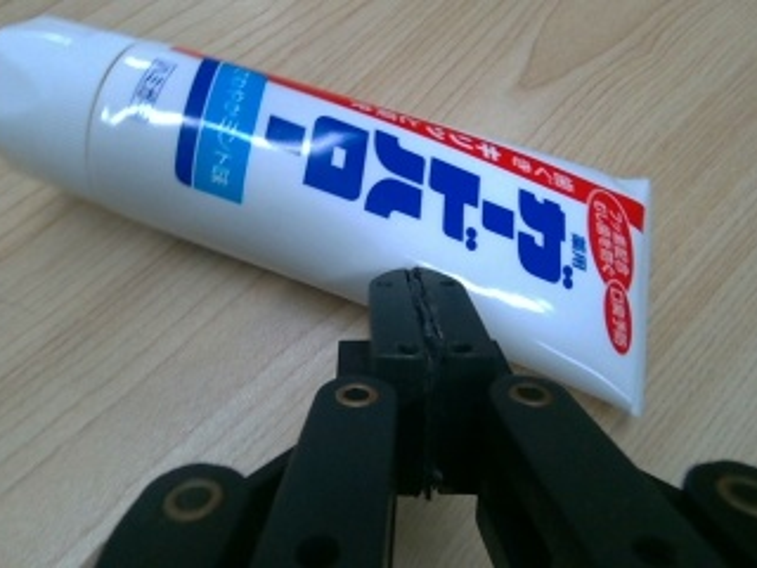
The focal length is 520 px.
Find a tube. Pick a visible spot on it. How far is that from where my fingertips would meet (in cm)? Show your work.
Where the fingertips would meet: at (401, 318), depth ~ 11.4 cm
Tube: at (330, 199), depth ~ 10.9 cm
Ahead = object depth - fingertip depth = 10.9 - 11.4 = -0.5 cm
Right of the fingertips ~ -1.5 cm
Down from the fingertips ~ -2.5 cm
Total distance = sqrt(ahead**2 + right**2 + down**2) = sqrt((-0.5)**2 + (-1.5)**2 + (-2.5)**2) = 3.0 cm
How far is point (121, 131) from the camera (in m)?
0.11
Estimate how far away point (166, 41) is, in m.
0.15
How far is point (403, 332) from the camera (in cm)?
7.9
